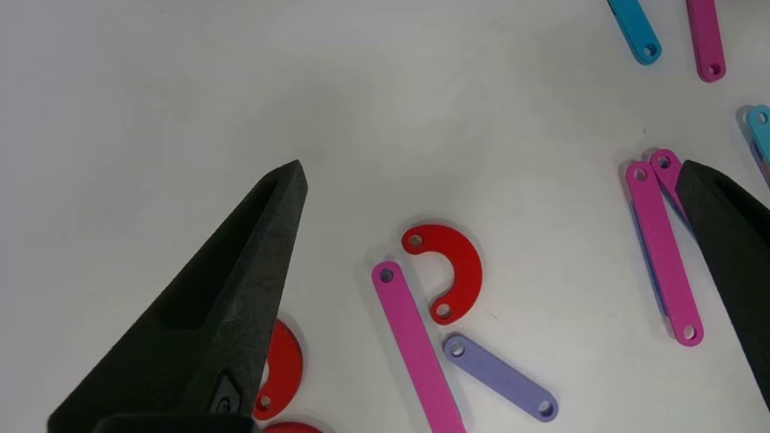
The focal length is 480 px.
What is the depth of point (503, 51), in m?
0.349
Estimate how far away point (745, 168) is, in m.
0.349
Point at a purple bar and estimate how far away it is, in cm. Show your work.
Pixel: (500, 377)
Edge pixels: (444, 339), (556, 415)
Size in the image = sqrt((556 - 444)^2 + (415 - 339)^2) = 135 px
Physical size ≈ 9.1 cm
Distance from the camera = focal length * physical size / size in the image = 480 * 9.1 / 135 = 32.4 cm
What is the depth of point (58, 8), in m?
0.337
